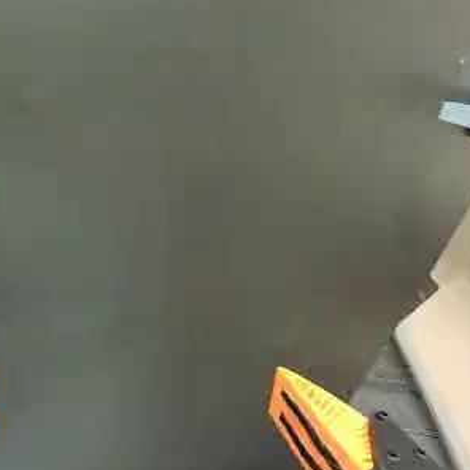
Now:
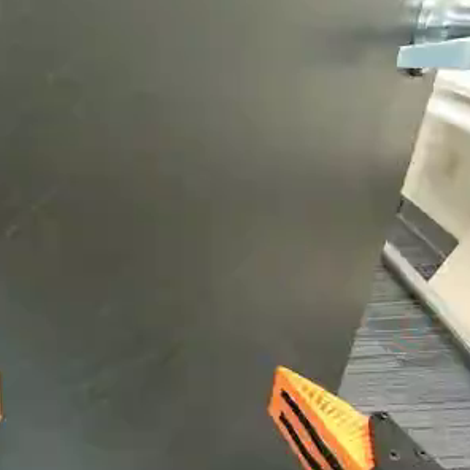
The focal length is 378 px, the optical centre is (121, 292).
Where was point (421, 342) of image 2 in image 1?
[383, 372]
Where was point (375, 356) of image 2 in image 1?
hidden
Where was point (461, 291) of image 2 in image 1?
[428, 333]
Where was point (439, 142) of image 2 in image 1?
hidden
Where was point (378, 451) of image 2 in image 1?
on the gripper
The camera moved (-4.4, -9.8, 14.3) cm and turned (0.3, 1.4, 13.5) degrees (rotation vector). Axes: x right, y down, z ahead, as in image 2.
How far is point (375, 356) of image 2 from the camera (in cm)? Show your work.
Same point in image 1: hidden, so can't triangulate
Estimated depth ≈ 124.3 cm
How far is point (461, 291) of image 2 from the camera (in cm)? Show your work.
Same point in image 1: (428, 333)
Lens distortion: small
Corrected for the turn = (428, 333) rotated by (-0.3, -1.4, -13.5) degrees = (414, 264)
Parallax in x = 414 − 461 = -47 px
Pixels from centre = 414 − 121 = 293 px
Depth = (focal length × move right − pixels from centre × move ahead) ÷ parallax = (378 × (-4.4) − 293 × 14.3) ÷ (-47) = (-1663.2 − 4189.9) ÷ (-47) = -5853.1 ÷ (-47) = 124.5 cm
